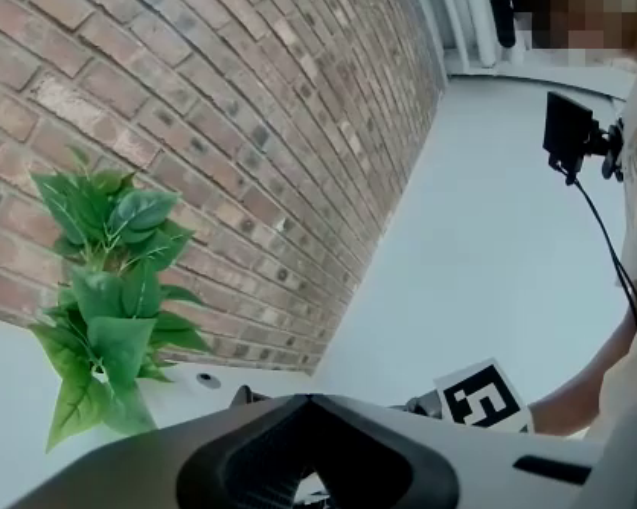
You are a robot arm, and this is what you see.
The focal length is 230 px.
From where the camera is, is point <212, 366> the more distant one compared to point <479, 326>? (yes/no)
no

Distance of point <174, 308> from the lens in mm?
Measured from the camera, point <174, 308> is 411 millimeters away.

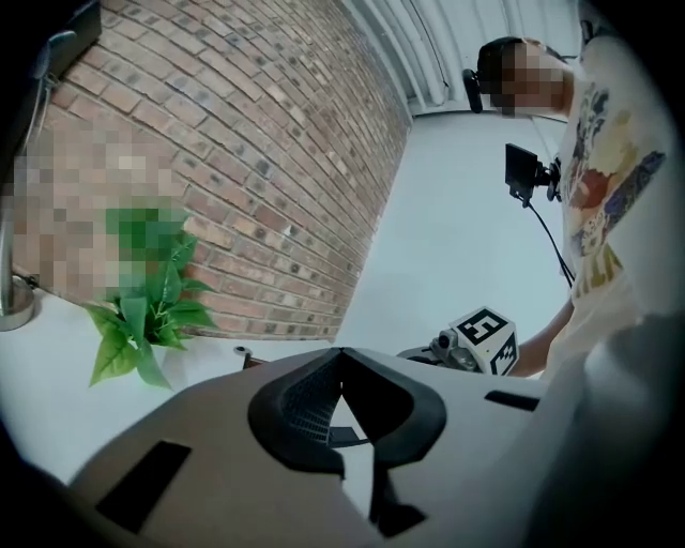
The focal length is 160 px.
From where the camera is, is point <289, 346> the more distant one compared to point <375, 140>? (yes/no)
no

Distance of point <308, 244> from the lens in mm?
Measured from the camera, point <308, 244> is 602 millimeters away.

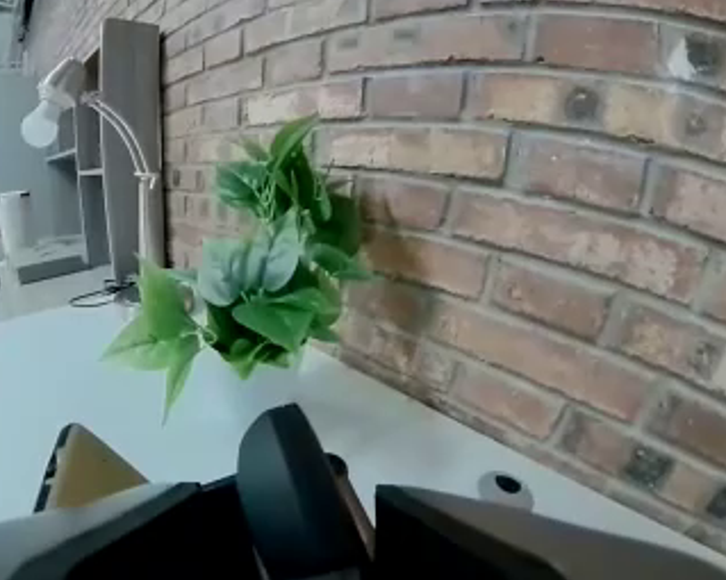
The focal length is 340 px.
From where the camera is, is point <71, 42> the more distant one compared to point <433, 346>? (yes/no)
yes

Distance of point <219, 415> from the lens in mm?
Measured from the camera, point <219, 415> is 340 millimeters away.

